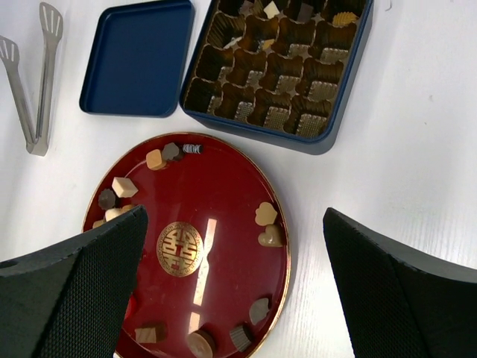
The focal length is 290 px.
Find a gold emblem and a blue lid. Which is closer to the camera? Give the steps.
Gold emblem: at (179, 249), depth ~ 38.2 cm
Blue lid: at (133, 78), depth ~ 46.0 cm
Comparison: 38.2 < 46.0
Closer to the camera: gold emblem
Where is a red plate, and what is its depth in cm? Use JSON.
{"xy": [207, 194], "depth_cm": 37.9}
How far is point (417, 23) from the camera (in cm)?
32.1
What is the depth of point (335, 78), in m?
0.329
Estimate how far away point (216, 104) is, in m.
0.394
